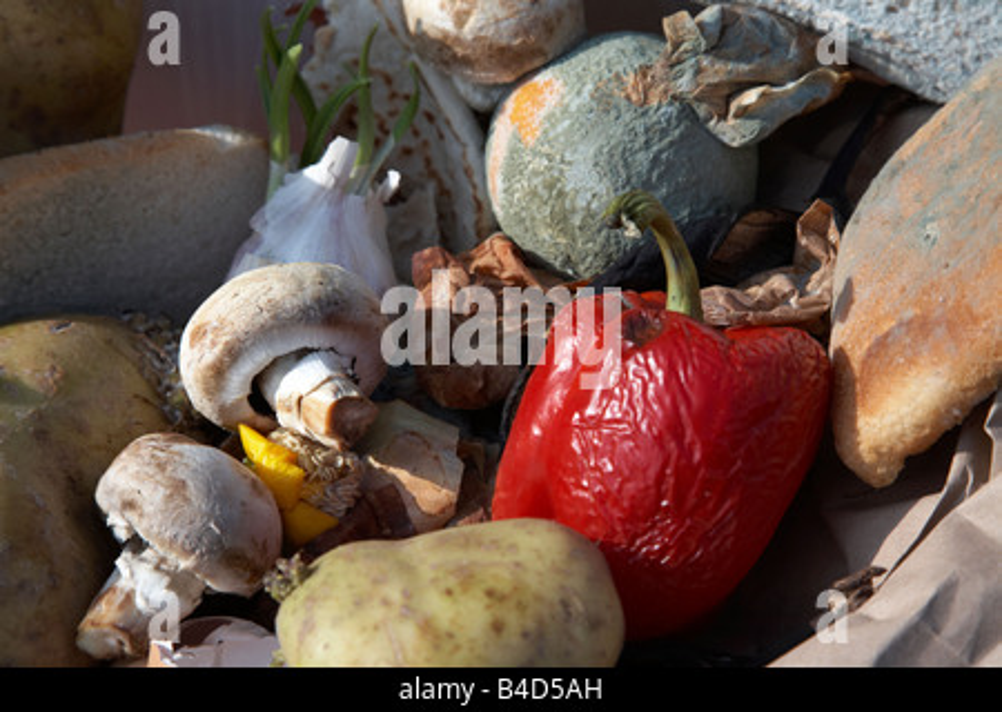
The length of the wrinkled red bell pepper is about 10.8 cm.
Width-wise, the mushroom cap near [274, 334] comes in at 5.6 cm.
A ruler laid along the sprouting potato near [455, 604] would read about 7.4 cm.
The white button mushroom near [177, 539] measures 4.6 cm across.
